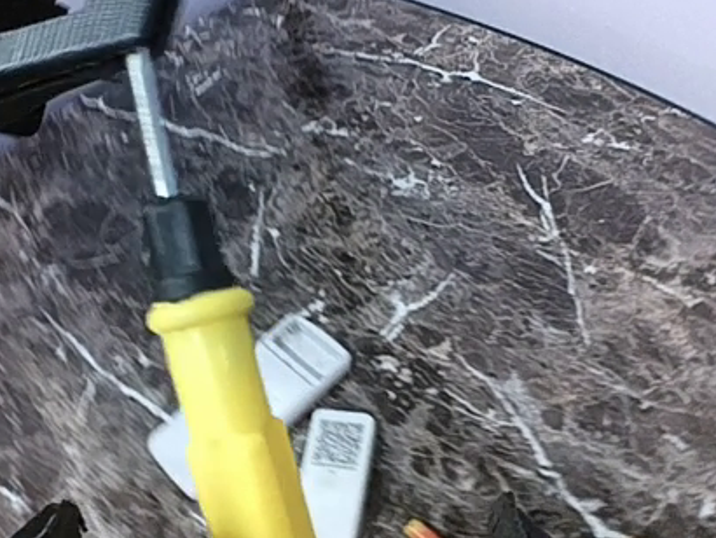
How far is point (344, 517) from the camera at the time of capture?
0.991 ft

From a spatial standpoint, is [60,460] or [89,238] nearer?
[60,460]

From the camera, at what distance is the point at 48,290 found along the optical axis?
444mm

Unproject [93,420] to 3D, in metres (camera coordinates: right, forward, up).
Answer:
(-0.177, 0.370, -0.105)

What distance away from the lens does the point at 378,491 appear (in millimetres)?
330

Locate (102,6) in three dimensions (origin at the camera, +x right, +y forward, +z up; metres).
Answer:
(-0.049, 0.100, 0.051)

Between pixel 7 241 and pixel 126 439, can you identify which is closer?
pixel 126 439

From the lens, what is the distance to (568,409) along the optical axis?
13.73 inches

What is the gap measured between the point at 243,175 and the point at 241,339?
1.367 feet

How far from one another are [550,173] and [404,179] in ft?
0.397

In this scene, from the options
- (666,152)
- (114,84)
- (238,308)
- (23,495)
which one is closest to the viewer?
(238,308)

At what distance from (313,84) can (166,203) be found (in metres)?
0.500

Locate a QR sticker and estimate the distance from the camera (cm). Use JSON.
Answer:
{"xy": [341, 442], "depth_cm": 32.9}

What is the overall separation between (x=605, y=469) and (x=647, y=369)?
0.075m

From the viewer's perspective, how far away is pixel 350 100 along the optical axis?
1.808 feet

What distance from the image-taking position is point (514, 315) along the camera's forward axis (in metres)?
0.393

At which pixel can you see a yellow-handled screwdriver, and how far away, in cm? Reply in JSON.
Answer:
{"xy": [245, 482], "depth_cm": 9.9}

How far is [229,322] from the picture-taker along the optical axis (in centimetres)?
10.1

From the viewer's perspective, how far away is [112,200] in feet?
1.645
